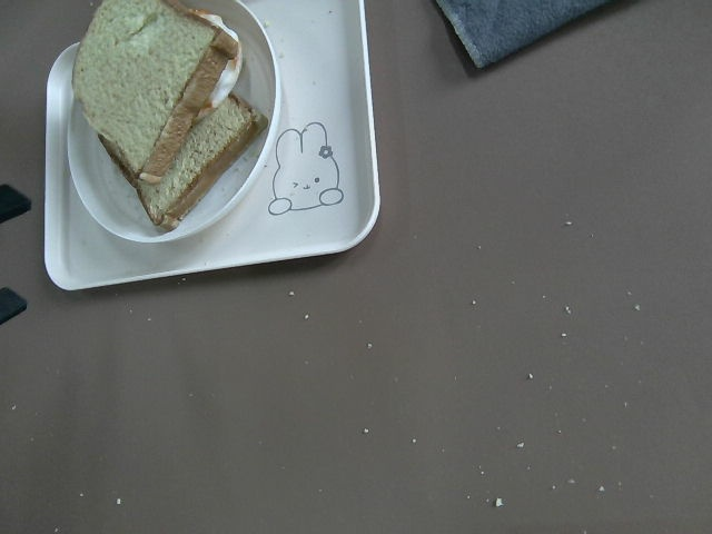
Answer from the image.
The point at (6, 139) vs the point at (110, 145): is the first one nearer the camera? Answer in JSON. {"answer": false}
Which is further into the scene, the point at (165, 233) or the point at (463, 179)? Answer in JSON. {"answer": "point at (165, 233)"}
Depth to the point at (307, 157), please. [centimetres] Answer in JSON. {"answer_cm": 37.2}
How far is the point at (452, 72) from me, looking through this camera (centimetres)? Answer in JSON. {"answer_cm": 34.0}
need distance the point at (307, 157) to the point at (684, 33)
[centimetres] Answer in JSON. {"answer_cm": 24.3}
What's the straight distance from the point at (6, 139) over to the point at (165, 233) (centimetres)? Answer in JSON. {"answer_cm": 23.2}
In this picture, how far from the camera is the point at (684, 33) (centimetres)? Answer in JSON. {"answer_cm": 29.1}
